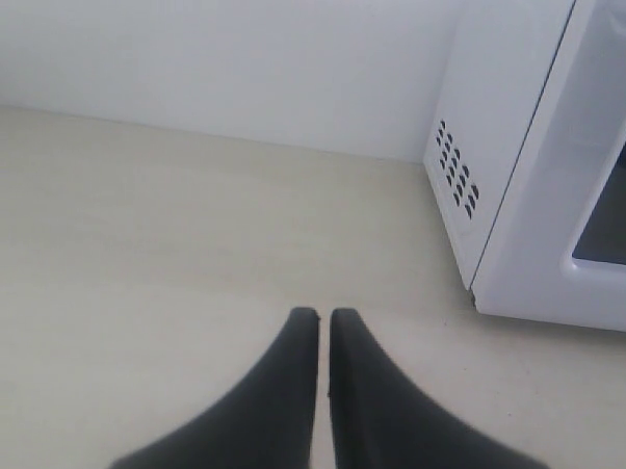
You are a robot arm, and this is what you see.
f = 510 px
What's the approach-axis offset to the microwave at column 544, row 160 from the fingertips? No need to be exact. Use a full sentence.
Along where the gripper points, the separation between its tips and the microwave at column 544, row 160 is 0.22 m.

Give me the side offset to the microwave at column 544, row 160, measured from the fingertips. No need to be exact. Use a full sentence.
Lining my fingers up with the microwave at column 544, row 160 takes a sideways move of 0.14 m to the right.

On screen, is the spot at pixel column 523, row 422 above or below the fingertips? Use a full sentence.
In the picture, the spot at pixel column 523, row 422 is below the fingertips.

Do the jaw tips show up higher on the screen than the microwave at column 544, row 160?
No.

